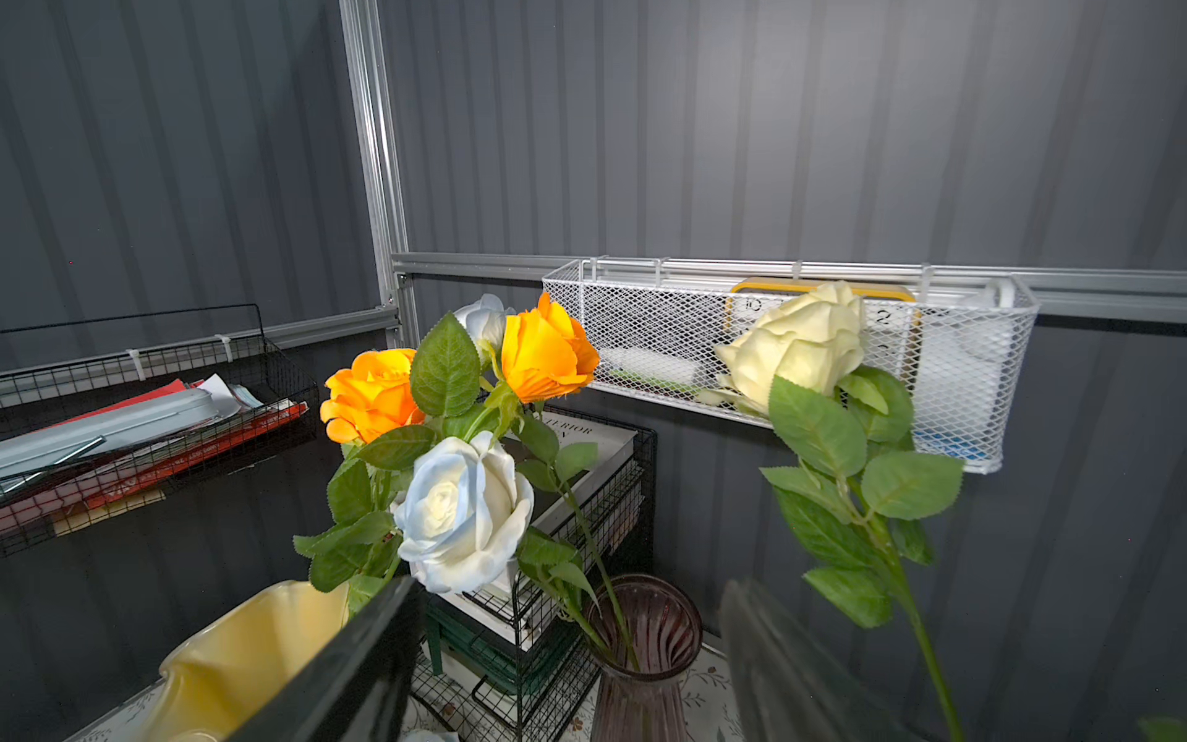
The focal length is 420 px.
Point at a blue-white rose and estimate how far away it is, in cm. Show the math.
Location: (463, 514)
Endpoints: (419, 458), (503, 571)
Apparent span = √((503 − 419)² + (571 − 458)²) = 141 px
Actual span ≈ 7.8 cm
Distance = focal length × actual span / apparent span = 420 × 7.8 / 141 = 23.2 cm
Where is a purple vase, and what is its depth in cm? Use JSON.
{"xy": [640, 707], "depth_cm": 31.5}
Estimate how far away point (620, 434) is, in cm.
55.7
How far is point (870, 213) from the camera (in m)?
0.379
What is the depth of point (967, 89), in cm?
32.7
